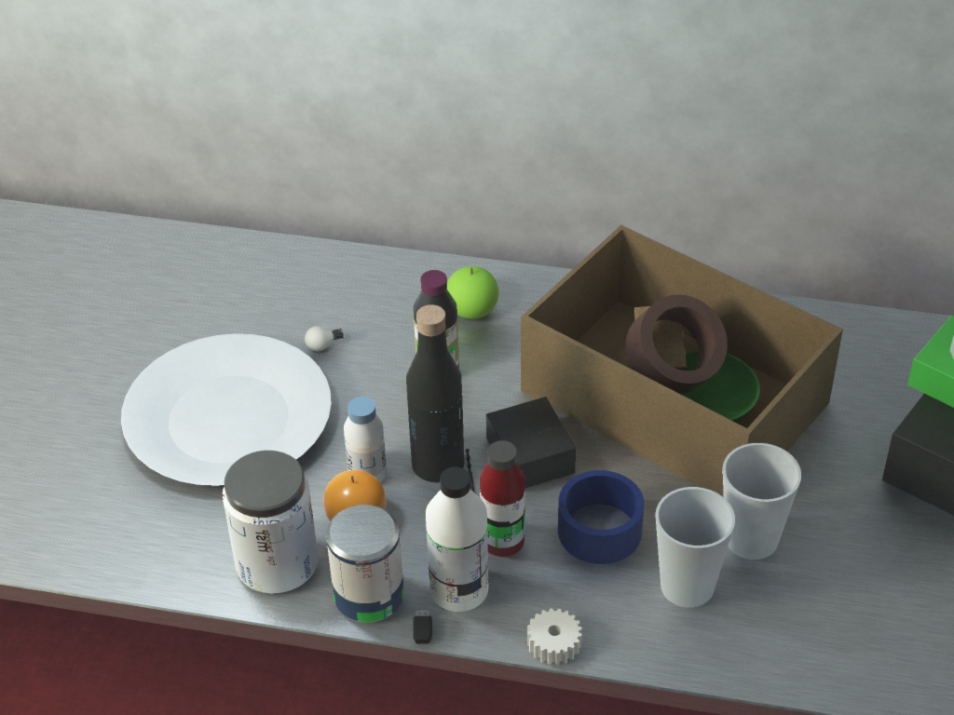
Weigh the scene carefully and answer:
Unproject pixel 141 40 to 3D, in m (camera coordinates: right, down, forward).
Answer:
(-0.453, -0.428, 2.314)

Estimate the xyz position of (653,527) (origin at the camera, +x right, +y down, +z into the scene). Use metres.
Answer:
(0.193, 0.186, 1.873)

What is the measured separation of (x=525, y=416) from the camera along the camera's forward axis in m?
1.94

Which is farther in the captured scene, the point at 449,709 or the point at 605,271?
the point at 449,709

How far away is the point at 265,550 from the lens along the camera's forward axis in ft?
5.77

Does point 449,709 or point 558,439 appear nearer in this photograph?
point 558,439

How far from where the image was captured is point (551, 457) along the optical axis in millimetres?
1896

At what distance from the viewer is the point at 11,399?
202.7 cm

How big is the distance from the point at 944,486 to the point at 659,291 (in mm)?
417

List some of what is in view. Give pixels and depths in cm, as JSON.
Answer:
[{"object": "gear", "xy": [554, 636], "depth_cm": 174.7}, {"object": "bottle", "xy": [364, 438], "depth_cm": 186.7}]

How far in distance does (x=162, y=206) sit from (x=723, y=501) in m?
1.11

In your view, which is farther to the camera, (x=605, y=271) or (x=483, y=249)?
(x=483, y=249)

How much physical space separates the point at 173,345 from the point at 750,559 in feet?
2.44

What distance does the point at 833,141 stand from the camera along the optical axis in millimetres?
2201

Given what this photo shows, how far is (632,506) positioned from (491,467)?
0.19 meters

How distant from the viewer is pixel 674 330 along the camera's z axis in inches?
78.49

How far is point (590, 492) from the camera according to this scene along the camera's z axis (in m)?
1.88

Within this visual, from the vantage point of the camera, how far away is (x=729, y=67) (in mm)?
2155
